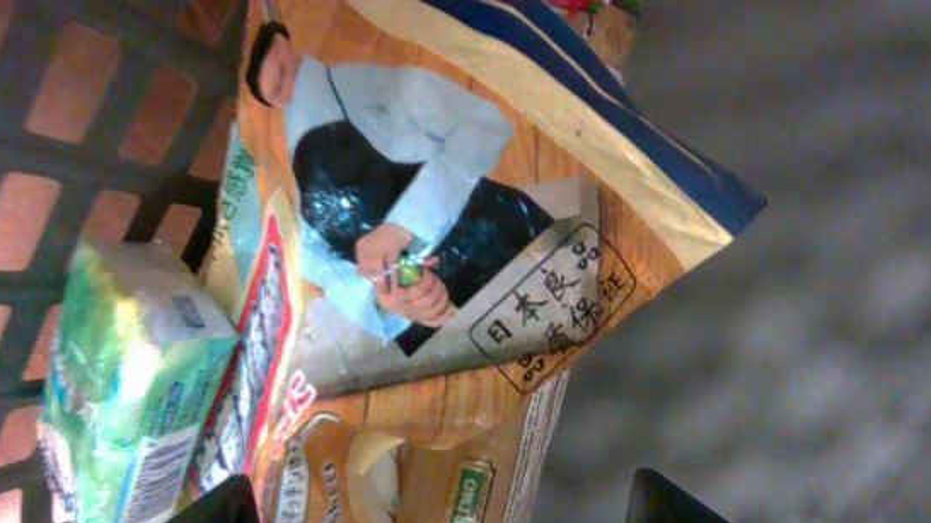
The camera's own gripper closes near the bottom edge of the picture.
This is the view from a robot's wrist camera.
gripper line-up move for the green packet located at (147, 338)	6.7 centimeters left and 1.1 centimeters up.
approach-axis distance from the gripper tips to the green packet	3.9 centimeters.
